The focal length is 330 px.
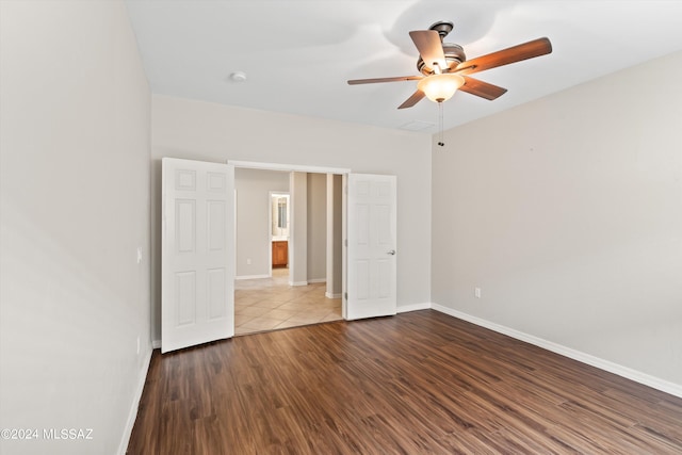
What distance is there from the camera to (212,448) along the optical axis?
2029 millimetres

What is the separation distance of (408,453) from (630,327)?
97.0 inches

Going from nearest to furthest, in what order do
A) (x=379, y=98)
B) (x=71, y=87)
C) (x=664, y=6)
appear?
(x=71, y=87) → (x=664, y=6) → (x=379, y=98)

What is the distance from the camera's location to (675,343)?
2.72m

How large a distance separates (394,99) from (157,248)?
3153 millimetres

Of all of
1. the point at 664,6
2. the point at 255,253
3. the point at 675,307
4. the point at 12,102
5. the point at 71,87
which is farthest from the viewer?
the point at 255,253

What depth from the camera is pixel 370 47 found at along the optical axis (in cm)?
270

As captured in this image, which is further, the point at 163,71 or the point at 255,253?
the point at 255,253

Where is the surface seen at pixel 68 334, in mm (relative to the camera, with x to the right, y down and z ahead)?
(-931, 364, 1145)

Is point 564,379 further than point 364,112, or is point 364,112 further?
point 364,112

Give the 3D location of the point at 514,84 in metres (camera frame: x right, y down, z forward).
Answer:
(1.76, -1.45, 3.40)

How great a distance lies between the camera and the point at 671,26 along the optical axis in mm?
2385

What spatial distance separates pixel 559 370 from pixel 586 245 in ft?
4.06

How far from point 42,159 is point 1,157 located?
0.22 meters

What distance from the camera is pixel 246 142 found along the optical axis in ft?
13.6

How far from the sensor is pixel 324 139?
4.59 m

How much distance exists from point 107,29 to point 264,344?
3.11m

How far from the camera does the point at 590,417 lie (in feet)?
7.82

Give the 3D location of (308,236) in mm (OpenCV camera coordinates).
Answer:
(-706, 185, 7273)

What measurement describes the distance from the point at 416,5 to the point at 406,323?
3661 mm

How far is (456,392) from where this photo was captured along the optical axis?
8.85 ft

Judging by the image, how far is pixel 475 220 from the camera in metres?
4.59

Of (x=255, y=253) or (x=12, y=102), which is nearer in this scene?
(x=12, y=102)
